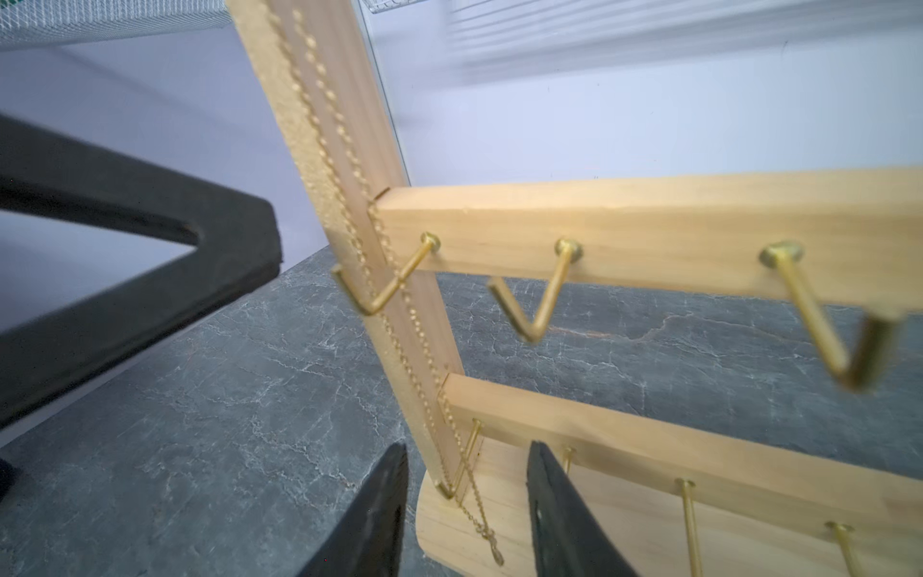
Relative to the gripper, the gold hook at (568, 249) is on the right.
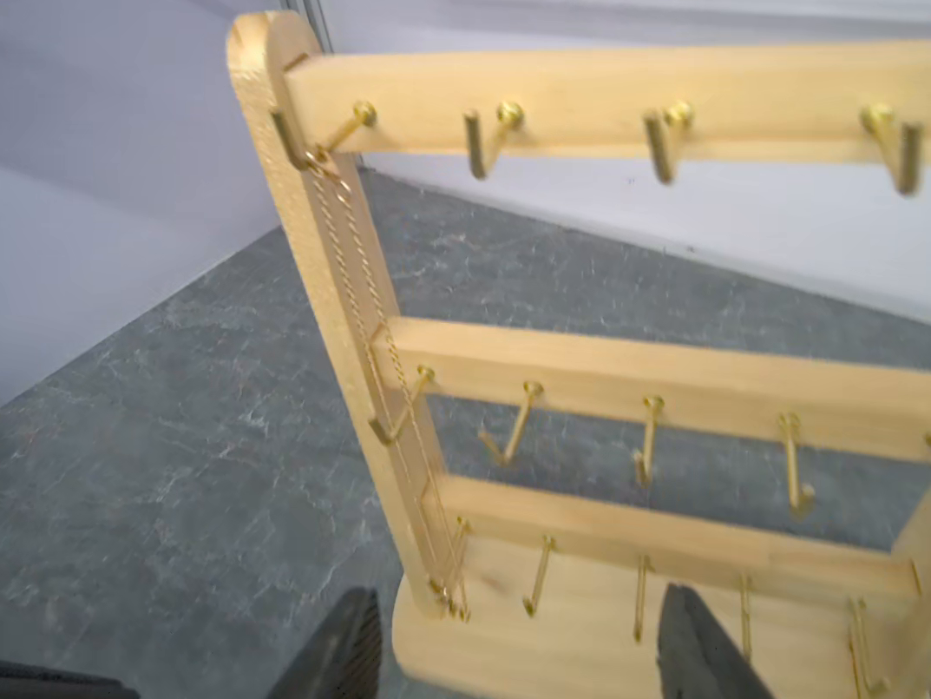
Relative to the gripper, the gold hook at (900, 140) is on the right.
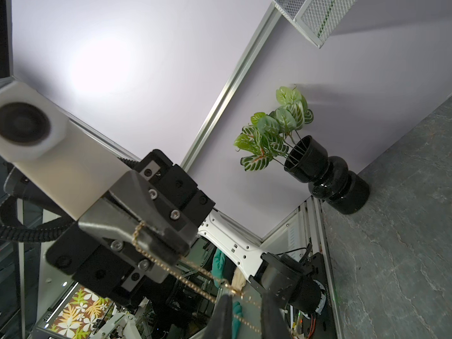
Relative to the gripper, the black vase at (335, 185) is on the right.
